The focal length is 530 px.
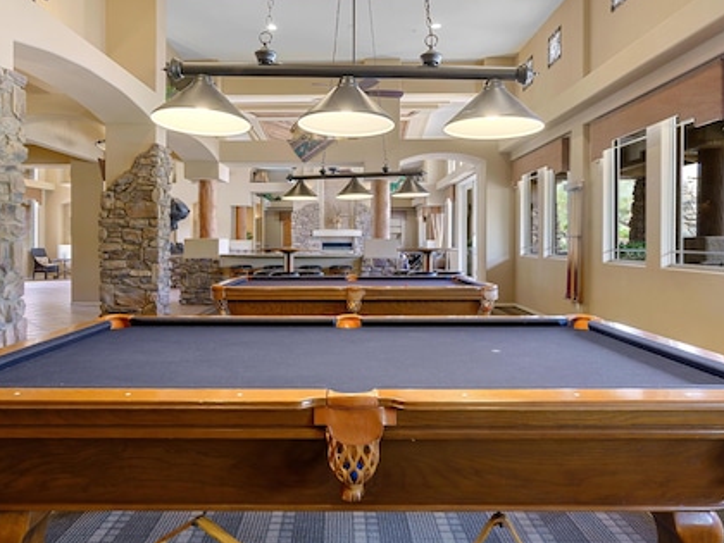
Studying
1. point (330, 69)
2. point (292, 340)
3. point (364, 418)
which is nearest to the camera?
point (364, 418)

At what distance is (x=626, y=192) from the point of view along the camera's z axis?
19.3 feet

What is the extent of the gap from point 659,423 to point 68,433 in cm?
132

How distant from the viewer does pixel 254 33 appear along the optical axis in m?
7.57

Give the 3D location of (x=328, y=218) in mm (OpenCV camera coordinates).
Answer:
(-1201, -1881, 18830)

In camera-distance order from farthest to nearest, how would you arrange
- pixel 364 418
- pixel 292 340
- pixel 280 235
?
pixel 280 235 > pixel 292 340 > pixel 364 418

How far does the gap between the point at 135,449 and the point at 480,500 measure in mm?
847

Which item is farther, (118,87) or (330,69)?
(118,87)

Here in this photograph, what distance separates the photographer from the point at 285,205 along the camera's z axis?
19.9m

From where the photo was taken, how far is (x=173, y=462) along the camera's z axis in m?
1.29

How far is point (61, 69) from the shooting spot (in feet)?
15.0

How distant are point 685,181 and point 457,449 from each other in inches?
181

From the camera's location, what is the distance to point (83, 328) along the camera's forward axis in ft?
6.80

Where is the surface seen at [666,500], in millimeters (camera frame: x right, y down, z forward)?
(757, 572, 1350)

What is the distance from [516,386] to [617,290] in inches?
198

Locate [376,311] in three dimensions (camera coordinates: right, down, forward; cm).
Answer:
(10, 29, 392)

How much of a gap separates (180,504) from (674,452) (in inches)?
47.8

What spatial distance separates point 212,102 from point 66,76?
10.1 feet

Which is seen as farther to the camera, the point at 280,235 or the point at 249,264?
the point at 280,235

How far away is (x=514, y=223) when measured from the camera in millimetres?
9126

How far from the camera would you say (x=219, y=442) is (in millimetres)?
1275

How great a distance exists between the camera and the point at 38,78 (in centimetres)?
497

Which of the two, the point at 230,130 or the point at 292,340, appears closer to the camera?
the point at 292,340
